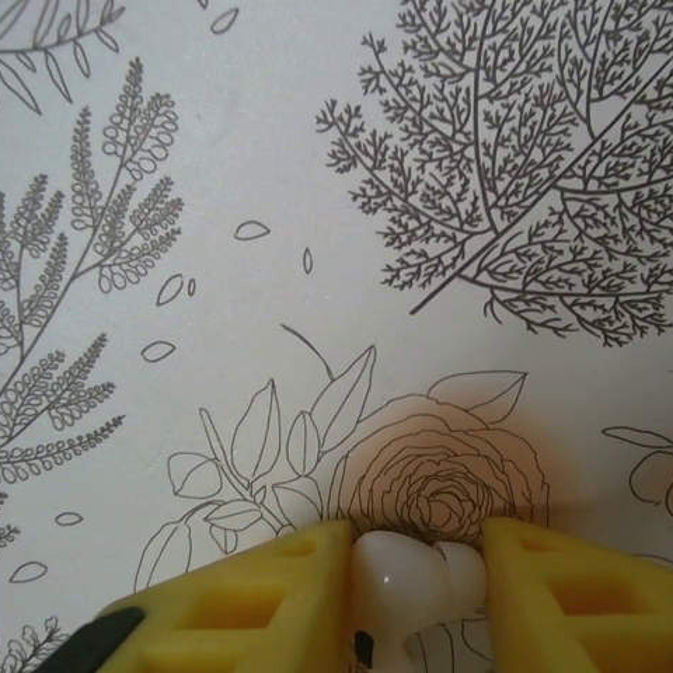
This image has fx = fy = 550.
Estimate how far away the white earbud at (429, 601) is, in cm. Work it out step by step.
Real span: about 2.1 cm
Opposite edges: (352, 601), (484, 601)
Span in the image = 484 - 352 = 132 px
Depth = focal length * real span / span in the image = 550 * 2.1 / 132 = 8.8 cm
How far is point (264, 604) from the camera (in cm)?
7.2
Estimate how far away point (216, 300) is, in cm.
8.6
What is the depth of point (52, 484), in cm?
9.2
